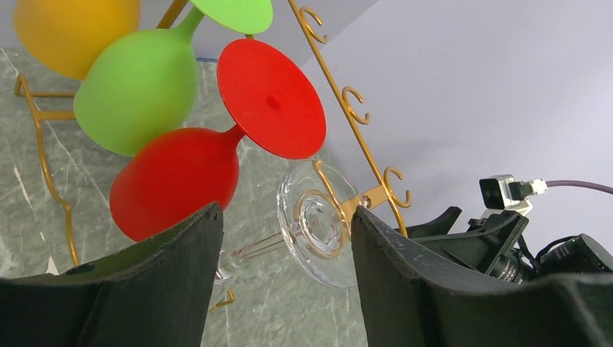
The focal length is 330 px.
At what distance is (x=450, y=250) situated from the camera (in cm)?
35.7

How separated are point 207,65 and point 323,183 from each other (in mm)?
562

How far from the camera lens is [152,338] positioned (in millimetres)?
78

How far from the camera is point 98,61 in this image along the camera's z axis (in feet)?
0.811

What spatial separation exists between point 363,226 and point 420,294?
2.21 inches

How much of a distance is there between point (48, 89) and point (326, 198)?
1.461ft

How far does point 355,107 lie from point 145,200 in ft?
2.152

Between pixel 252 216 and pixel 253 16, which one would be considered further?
pixel 252 216

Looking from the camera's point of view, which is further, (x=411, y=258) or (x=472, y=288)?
(x=411, y=258)

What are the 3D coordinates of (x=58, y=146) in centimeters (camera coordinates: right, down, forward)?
(-31.2, -3.4, 40.8)

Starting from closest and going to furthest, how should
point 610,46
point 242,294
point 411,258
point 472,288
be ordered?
point 472,288, point 411,258, point 242,294, point 610,46

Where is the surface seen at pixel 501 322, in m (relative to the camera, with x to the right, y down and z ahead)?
(0.026, 0.020, 0.044)

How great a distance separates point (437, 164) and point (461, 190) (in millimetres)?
75

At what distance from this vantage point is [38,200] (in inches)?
14.58

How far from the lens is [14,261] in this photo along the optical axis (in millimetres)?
336

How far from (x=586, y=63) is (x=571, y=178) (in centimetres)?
19.9

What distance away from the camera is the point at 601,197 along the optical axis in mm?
588

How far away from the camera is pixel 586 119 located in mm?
578

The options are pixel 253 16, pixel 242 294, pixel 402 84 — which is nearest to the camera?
pixel 253 16

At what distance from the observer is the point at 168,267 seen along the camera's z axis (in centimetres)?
8.6

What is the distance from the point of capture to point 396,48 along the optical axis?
73.5 centimetres

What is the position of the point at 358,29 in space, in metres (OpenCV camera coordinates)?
(0.121, -0.336, 0.775)
